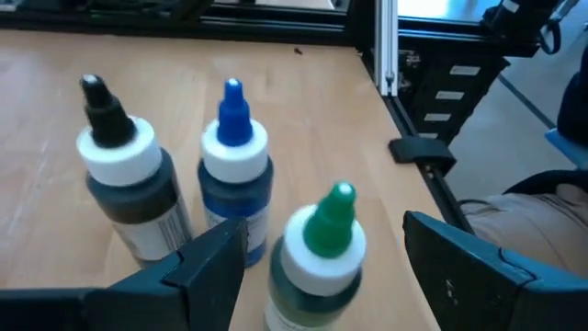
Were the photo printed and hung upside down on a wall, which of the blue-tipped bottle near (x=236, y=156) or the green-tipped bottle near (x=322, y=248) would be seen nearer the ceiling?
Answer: The green-tipped bottle.
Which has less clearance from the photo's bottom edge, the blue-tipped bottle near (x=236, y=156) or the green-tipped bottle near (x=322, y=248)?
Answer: The green-tipped bottle.
